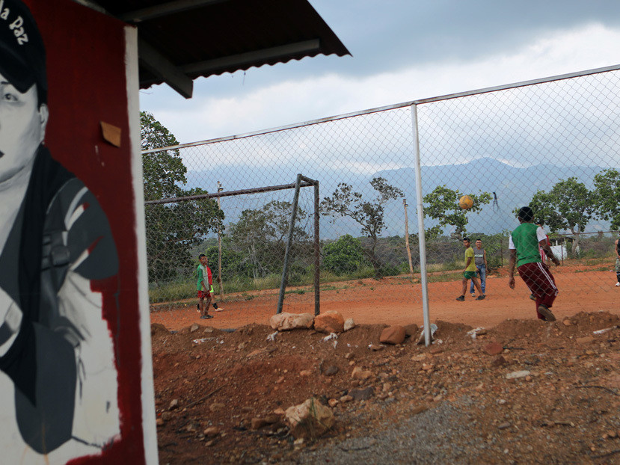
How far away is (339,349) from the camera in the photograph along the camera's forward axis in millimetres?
5562

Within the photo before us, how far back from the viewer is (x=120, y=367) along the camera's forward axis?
107 inches

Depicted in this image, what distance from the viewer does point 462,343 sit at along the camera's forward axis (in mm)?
5184

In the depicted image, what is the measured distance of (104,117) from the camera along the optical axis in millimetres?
2755

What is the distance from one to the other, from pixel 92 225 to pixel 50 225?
241 millimetres

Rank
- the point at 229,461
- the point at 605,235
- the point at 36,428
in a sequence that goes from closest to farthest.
the point at 36,428 → the point at 229,461 → the point at 605,235

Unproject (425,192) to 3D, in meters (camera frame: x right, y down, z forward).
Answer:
(1.26, -0.43, 5.43)

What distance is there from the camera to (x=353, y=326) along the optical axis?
597cm

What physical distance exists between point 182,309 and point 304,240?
5.20 metres

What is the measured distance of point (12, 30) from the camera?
7.53ft

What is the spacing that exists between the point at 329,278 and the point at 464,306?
282cm

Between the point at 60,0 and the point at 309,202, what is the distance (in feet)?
15.7

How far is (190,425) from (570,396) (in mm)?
3250

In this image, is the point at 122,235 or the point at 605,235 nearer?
the point at 122,235

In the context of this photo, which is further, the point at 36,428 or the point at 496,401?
the point at 496,401

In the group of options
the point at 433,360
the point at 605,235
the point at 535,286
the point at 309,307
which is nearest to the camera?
the point at 433,360

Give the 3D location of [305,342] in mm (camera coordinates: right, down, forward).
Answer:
(-54, 1292, 5875)

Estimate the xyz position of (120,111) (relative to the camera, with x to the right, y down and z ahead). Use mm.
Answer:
(-1092, -697, 2866)

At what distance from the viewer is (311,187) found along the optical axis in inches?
272

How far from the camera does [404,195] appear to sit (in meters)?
5.80

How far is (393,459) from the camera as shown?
11.5ft

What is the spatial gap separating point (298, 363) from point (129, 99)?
3373 millimetres

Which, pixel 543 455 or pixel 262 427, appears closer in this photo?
pixel 543 455
